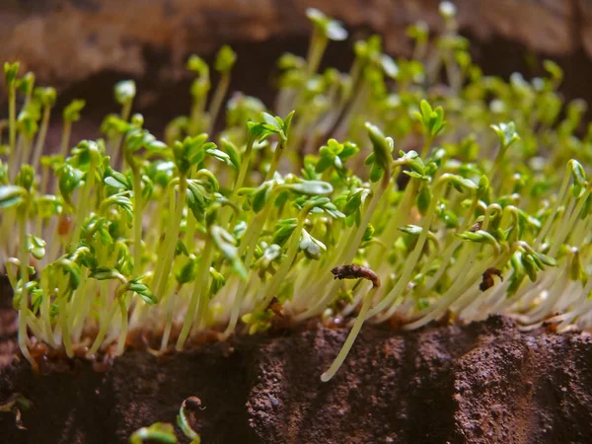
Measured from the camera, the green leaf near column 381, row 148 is eleven centimetres away.
